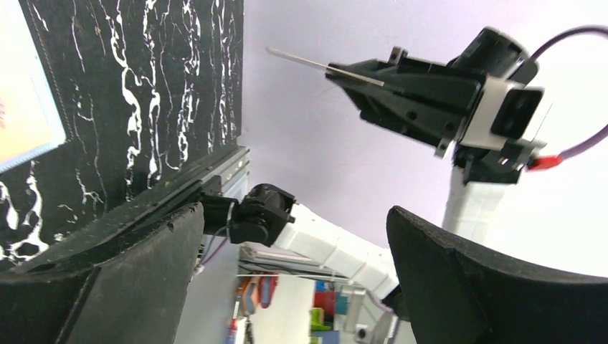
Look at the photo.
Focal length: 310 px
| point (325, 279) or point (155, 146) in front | point (155, 146) |
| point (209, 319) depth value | 0.609 meters |
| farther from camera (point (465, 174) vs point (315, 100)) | point (315, 100) |
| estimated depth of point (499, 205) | 0.386 meters |
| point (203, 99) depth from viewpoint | 0.479 meters |
